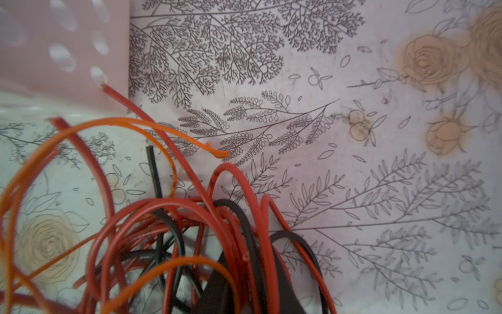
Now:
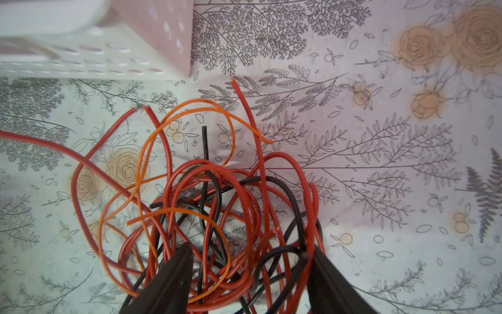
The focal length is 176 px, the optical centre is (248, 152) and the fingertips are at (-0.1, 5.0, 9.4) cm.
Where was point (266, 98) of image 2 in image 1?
[234, 137]
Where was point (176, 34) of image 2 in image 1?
[88, 60]
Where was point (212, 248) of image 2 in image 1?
out of view
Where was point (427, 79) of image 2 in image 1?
[442, 103]
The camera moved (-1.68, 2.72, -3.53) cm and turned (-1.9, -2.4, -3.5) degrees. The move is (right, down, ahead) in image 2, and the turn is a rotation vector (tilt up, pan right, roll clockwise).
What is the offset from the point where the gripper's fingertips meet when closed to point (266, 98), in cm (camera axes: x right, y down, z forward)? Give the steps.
Match in image 1: (234, 137)
Lens distortion: small, but non-square pixels can throw off triangulation
Depth ~ 13.5 cm
Right of the camera ~ 1.4 cm
Down from the camera ~ -3.9 cm
Offset = (right, down, depth) - fingertips = (1.4, -3.9, 13.5) - (-0.1, 5.0, 9.4) = (1.5, -8.9, 4.1) cm
Is that point where the fingertips would close? no
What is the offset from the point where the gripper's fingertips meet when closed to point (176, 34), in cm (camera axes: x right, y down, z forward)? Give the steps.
Match in image 1: (88, 60)
Lens distortion: small
Without the rotation = (88, 60) rotated by (1.9, 2.4, 3.5) degrees = (104, 47)
Shift in x = 104 - 176 = -72 px
Pixels from centre = 104 - 248 = -144 px
Depth = (focal length * move right - pixels from centre * move ahead) / shift = (176 * (-1.68) - (-144) * (-3.53)) / (-72) = (-295.68 - 508.32) / (-72) = -804 / (-72) = 11.2 cm
Right of the camera ~ -4.6 cm
Down from the camera ~ -7.0 cm
Offset = (right, down, depth) - fingertips = (-4.6, -7.0, 11.2) - (-0.1, 5.0, 9.4) = (-4.5, -12.0, 1.8) cm
Is that point where the fingertips would close? no
